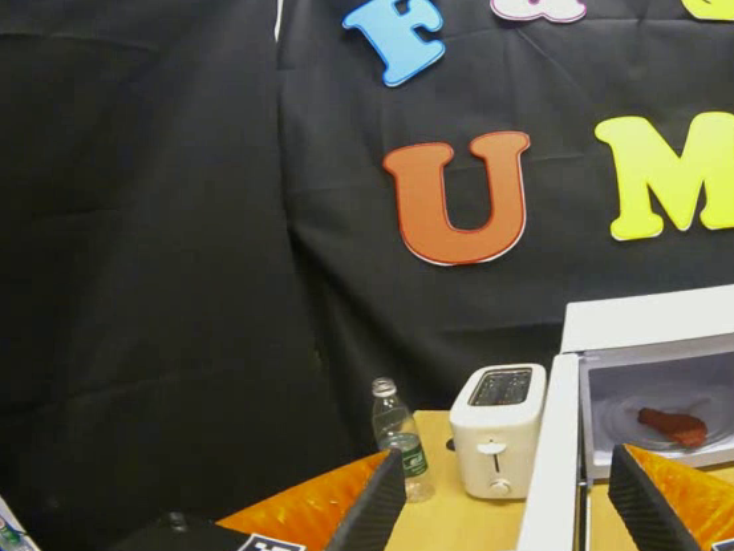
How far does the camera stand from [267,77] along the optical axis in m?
0.879

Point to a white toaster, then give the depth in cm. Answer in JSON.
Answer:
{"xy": [495, 430], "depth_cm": 46.3}

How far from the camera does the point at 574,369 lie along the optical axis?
1.254 feet

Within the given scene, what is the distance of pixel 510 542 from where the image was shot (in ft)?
1.311

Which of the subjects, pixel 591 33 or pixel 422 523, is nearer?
pixel 422 523

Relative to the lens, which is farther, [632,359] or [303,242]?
[303,242]

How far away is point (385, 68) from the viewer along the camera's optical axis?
0.879 metres

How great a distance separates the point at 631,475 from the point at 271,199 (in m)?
0.881

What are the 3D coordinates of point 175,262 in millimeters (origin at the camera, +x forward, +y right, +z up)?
(771, -380, 26)

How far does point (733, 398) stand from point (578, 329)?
0.318 m

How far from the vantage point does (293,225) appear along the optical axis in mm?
935

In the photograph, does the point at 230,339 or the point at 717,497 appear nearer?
the point at 717,497

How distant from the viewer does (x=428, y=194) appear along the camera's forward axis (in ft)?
2.809

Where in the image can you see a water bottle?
[397,434]

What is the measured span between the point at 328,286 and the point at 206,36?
71.5cm

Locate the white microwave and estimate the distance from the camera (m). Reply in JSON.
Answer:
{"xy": [721, 348], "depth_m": 0.339}

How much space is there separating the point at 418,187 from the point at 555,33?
50.2 cm

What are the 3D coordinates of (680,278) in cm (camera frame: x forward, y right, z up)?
(67.4, 61.3, -0.8)

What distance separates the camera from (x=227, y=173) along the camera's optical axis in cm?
83.5

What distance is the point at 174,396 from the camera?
74.7 cm
